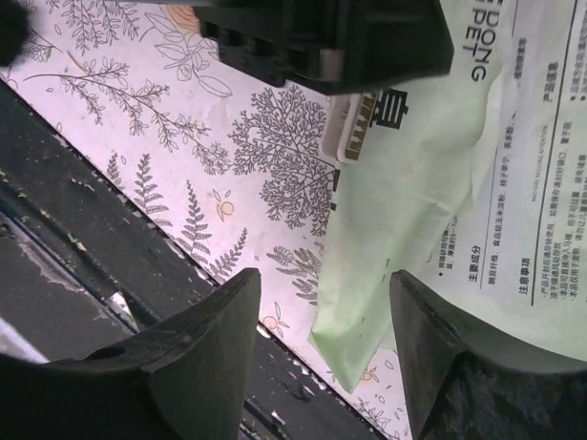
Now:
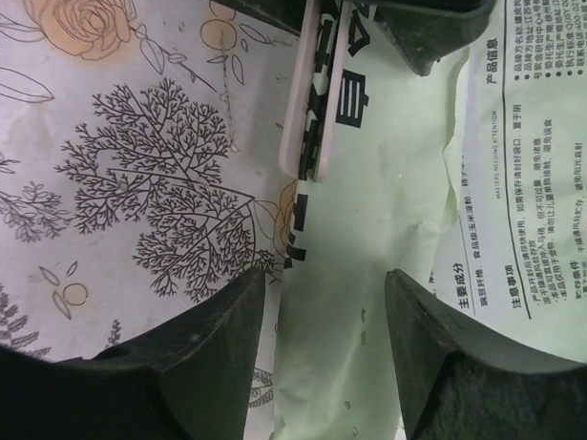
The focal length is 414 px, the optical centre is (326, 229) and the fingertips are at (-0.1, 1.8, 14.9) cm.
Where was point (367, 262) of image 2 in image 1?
[392, 225]
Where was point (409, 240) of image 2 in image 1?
[427, 215]
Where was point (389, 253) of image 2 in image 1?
[410, 222]
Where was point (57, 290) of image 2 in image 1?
[219, 204]
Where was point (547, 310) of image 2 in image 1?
[551, 303]
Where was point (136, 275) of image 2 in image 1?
[259, 204]
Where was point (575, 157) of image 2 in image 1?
out of view
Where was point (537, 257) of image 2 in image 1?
[559, 258]
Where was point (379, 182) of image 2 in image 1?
[414, 169]
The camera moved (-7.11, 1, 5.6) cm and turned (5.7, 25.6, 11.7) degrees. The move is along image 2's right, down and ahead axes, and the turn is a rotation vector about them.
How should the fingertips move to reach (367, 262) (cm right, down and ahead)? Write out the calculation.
Same point in image 1: (392, 225)
Lens distortion: small
Without the rotation = (392, 225) rotated by (-5.7, -25.6, -11.7) degrees = (206, 273)
Disparity in x = 206 − 367 = -161 px
Pixels from centre = 206 − 326 = -120 px
Depth = (focal length × move right − pixels from centre × move ahead) / disparity = (414 × (-7.11) − (-120) × 5.6) / (-161) = (-2943.54 − (-672)) / (-161) = -2271.54 / (-161) = 14.1 cm
Right of the camera = (x − centre x) × depth / focal length = (367 − 326) × 14.1 / 414 = 1.4 cm
Down from the camera = (y − centre y) × depth / focal length = (262 − 229) × 14.1 / 414 = 1.1 cm
Offset = (right, down, depth) − fingertips = (1.4, 1.1, 14.1) − (-0.1, 1.8, 14.9) = (1.5, -0.7, -0.8) cm
Would closing now pinch that exact spot? maybe
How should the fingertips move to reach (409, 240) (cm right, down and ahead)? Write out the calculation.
Same point in image 1: (427, 215)
Lens distortion: small
Without the rotation = (427, 215) rotated by (-5.7, -25.6, -11.7) degrees = (239, 256)
Disparity in x = 239 − 409 = -170 px
Pixels from centre = 239 − 326 = -87 px
Depth = (focal length × move right − pixels from centre × move ahead) / disparity = (414 × (-7.11) − (-87) × 5.6) / (-170) = (-2943.54 − (-487.2)) / (-170) = -2456.34 / (-170) = 14.4 cm
Right of the camera = (x − centre x) × depth / focal length = (409 − 326) × 14.4 / 414 = 2.9 cm
Down from the camera = (y − centre y) × depth / focal length = (240 − 229) × 14.4 / 414 = 0.4 cm
Offset = (right, down, depth) − fingertips = (2.9, 0.4, 14.4) − (-0.1, 1.8, 14.9) = (3.0, -1.4, -0.5) cm
Would closing now pinch that exact spot? maybe
